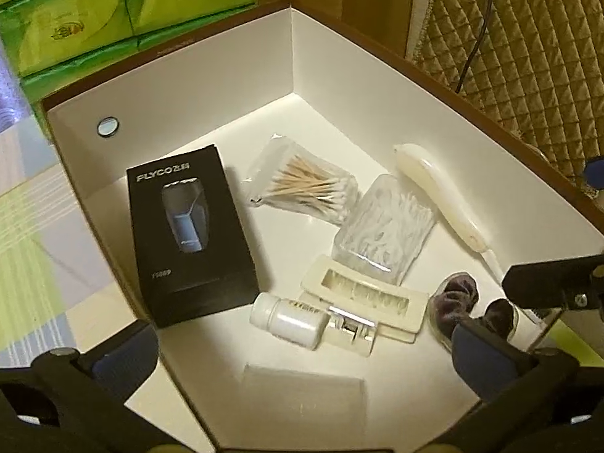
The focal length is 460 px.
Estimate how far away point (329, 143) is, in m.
0.441
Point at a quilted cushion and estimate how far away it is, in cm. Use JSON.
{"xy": [591, 23], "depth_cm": 52.5}
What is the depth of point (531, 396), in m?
0.075
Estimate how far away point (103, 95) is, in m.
0.343
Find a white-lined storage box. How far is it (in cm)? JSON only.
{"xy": [266, 71], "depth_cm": 44.2}
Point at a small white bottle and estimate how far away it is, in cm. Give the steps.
Location: (293, 321)
Opposite edges: (253, 306), (323, 332)
Apparent size = sqrt((323 - 253)^2 + (332 - 306)^2) = 75 px
Physical size ≈ 5.1 cm
Distance from the camera = focal length * physical size / apparent size = 460 * 5.1 / 75 = 31.3 cm
